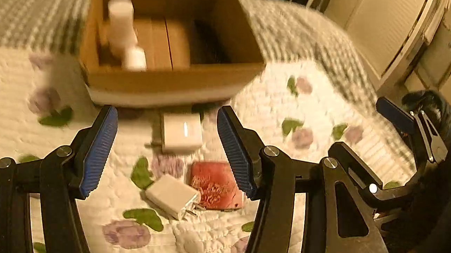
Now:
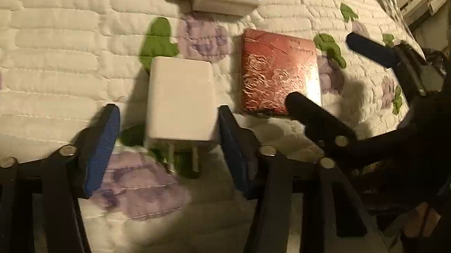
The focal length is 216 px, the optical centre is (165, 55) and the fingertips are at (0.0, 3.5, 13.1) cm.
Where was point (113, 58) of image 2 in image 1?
[117, 178]
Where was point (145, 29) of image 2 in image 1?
[133, 163]
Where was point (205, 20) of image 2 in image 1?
[169, 156]
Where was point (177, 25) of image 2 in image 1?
[152, 160]
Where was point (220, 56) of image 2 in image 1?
[177, 177]
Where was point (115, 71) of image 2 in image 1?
[118, 185]
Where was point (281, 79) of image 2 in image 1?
[213, 189]
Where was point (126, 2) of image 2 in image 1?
[122, 149]
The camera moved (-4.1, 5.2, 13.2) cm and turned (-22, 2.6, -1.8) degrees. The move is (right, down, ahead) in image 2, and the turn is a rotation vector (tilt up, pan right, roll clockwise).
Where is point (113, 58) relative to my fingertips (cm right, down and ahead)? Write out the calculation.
Same point in image 1: (117, 178)
Lens distortion: too large to triangulate
Estimated depth: about 12.6 cm
Right of the camera = (x - centre x) * depth / focal length = (113 - 165) * 12.6 / 216 = -3.0 cm
Down from the camera = (y - centre y) * depth / focal length = (58 - 55) * 12.6 / 216 = 0.2 cm
From the fingertips = (right, down, depth) - fingertips = (-3.0, 0.2, 12.6) - (0.0, 3.5, 13.1) = (-3.0, -3.3, -0.5) cm
If I closed now, would that point be between the fingertips? no
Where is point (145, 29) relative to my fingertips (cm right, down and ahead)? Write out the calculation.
Same point in image 1: (133, 163)
Lens distortion: too large to triangulate
Estimated depth: about 13.9 cm
Right of the camera = (x - centre x) * depth / focal length = (145 - 165) * 13.9 / 216 = -1.3 cm
Down from the camera = (y - centre y) * depth / focal length = (29 - 55) * 13.9 / 216 = -1.7 cm
From the fingertips = (right, down, depth) - fingertips = (-1.3, -1.7, 13.9) - (0.0, 3.5, 13.1) = (-1.3, -5.2, 0.8) cm
If I closed now, would that point be between the fingertips? no
